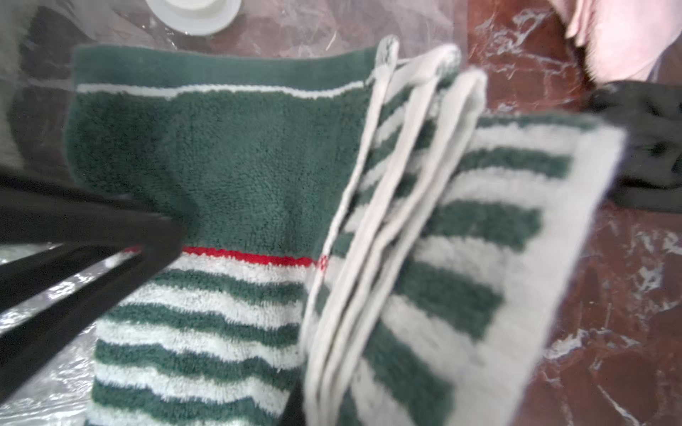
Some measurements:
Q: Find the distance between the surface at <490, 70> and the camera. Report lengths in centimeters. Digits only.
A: 18
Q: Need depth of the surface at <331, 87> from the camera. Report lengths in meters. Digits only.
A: 0.11
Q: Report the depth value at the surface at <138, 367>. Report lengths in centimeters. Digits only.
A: 11
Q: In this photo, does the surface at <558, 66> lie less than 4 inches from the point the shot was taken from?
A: No
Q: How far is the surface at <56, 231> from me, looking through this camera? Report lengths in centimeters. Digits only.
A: 7
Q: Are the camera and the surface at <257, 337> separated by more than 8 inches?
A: No
